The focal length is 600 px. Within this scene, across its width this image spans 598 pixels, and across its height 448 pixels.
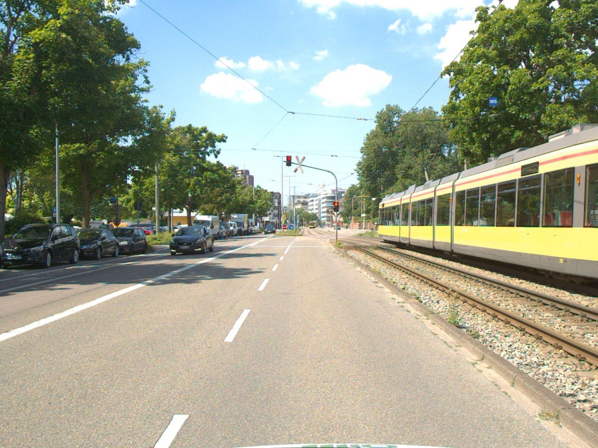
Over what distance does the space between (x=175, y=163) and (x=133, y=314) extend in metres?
46.2

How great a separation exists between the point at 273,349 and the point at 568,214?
8916mm

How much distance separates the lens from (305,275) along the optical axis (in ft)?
58.5

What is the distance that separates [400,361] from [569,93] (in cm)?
3141

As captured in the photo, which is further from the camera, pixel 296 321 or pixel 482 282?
pixel 482 282

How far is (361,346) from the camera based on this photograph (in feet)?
24.7

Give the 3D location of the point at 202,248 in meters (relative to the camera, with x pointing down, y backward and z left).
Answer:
(1.21, -31.68, 5.06)

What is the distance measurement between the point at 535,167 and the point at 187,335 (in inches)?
424

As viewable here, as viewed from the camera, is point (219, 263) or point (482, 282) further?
point (219, 263)

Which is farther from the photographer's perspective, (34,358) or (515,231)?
(515,231)

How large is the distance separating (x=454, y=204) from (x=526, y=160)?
7.68m

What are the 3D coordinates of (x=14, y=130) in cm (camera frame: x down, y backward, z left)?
(-373, -2561, 1192)

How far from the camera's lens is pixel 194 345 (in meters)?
7.51

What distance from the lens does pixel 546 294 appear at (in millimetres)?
13179

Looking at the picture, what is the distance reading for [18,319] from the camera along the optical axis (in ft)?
31.9

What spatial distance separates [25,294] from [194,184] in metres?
51.5

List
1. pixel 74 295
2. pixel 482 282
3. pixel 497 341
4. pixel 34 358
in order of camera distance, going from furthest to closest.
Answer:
1. pixel 482 282
2. pixel 74 295
3. pixel 497 341
4. pixel 34 358

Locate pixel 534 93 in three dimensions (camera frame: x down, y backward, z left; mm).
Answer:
(-6930, -33108, -13084)

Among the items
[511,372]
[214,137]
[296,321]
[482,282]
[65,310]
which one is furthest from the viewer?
[214,137]

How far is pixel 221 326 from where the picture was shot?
8883 mm

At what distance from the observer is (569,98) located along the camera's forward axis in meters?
34.0

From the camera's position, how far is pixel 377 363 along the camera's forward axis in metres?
6.57

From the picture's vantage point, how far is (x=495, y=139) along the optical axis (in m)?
35.1
